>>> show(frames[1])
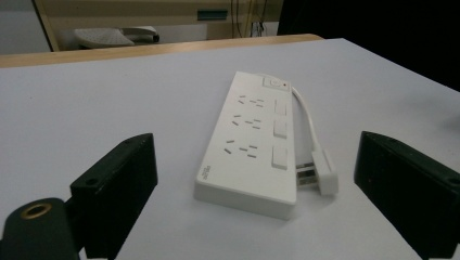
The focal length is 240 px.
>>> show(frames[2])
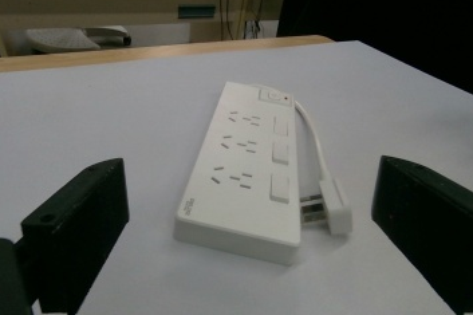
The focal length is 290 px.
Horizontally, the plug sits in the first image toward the right.
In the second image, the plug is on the right.
